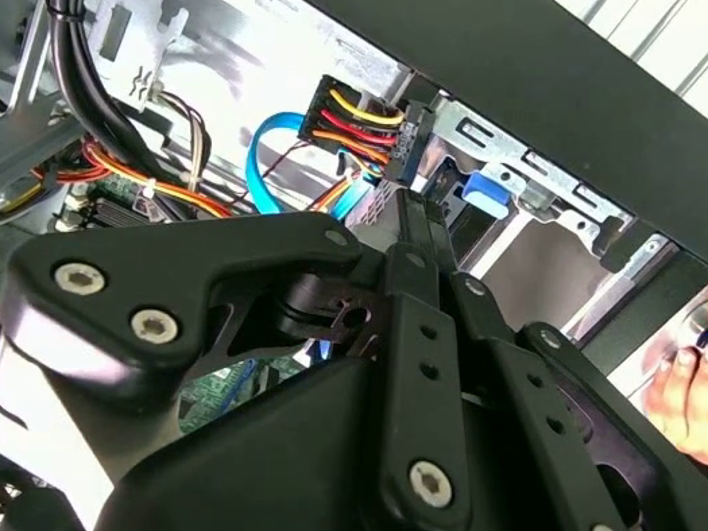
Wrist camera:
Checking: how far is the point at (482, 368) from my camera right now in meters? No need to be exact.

~0.10 m

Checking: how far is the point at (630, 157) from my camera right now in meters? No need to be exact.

~0.16 m

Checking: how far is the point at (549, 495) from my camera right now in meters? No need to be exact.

~0.07 m

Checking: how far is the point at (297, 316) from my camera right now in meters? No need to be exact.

~0.11 m

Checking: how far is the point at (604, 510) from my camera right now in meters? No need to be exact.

~0.07 m

